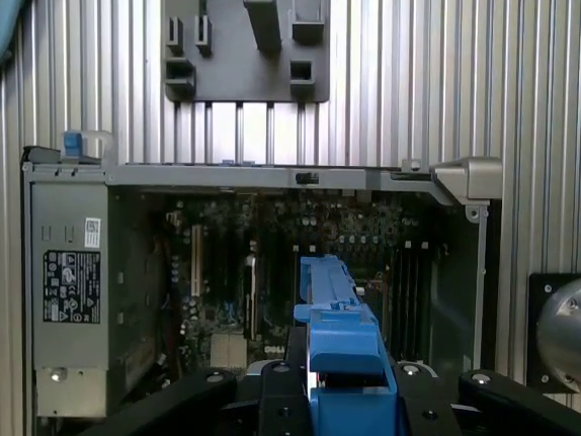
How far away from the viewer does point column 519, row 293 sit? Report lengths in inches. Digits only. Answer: 20.5
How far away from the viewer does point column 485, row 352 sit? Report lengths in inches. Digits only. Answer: 14.1
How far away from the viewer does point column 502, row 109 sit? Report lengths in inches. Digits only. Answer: 19.9
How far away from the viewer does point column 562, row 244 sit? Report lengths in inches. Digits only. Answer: 20.3
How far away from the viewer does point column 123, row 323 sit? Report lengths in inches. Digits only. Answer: 15.2
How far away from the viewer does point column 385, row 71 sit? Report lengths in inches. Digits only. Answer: 19.9
